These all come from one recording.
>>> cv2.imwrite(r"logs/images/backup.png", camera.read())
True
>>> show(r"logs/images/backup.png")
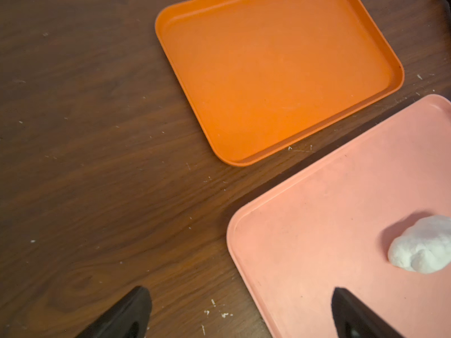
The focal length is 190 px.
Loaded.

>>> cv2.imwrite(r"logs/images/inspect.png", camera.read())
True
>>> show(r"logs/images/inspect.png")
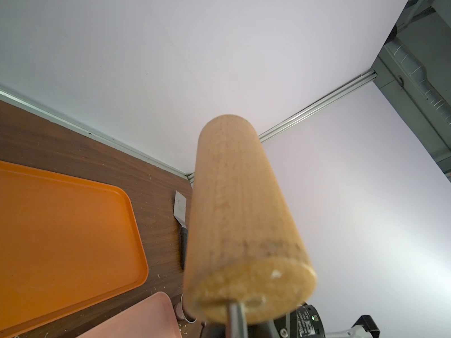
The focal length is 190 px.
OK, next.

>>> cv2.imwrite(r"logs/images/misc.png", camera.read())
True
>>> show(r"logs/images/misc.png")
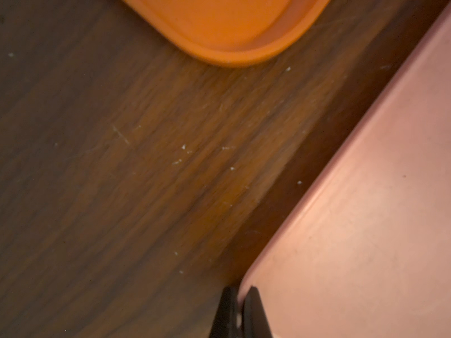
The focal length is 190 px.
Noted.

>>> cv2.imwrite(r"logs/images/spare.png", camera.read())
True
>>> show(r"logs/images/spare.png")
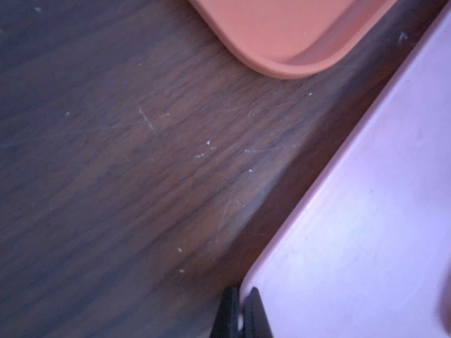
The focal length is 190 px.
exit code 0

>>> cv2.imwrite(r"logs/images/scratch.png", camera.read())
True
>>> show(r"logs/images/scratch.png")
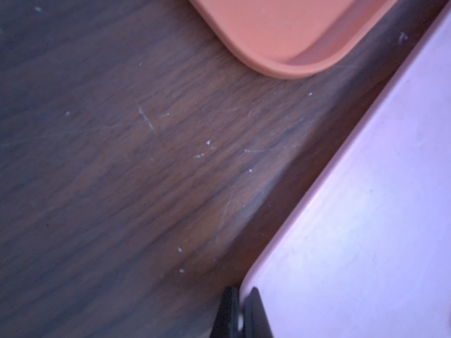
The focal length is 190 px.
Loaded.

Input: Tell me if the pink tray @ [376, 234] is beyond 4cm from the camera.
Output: yes
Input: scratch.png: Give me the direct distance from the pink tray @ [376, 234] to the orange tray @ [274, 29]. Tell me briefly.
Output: The distance is about 10.8cm.
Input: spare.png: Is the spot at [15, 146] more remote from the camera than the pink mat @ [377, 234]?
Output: no
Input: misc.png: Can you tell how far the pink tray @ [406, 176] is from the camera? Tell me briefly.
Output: 8.3cm, roughly.
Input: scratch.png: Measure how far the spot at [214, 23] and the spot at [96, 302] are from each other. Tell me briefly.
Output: 11.8cm
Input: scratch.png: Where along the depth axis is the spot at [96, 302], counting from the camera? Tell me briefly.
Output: Somewhere near 8.4cm.
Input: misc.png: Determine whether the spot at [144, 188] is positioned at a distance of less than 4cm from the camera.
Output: no
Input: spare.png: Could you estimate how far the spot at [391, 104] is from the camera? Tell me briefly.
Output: Looks like 8.8cm.
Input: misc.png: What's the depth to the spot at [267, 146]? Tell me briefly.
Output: Maybe 7.9cm.
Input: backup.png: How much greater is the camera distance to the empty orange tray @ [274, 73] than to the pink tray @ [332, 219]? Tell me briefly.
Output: My estimate is 3.8cm.
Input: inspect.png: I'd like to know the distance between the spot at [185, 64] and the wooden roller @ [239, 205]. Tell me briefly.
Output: I'd say 46.8cm.
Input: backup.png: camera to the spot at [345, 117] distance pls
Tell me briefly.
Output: 24.6cm, roughly.
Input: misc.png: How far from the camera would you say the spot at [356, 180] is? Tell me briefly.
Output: Approximately 8.4cm.
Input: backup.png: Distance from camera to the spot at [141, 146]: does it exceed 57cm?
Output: no
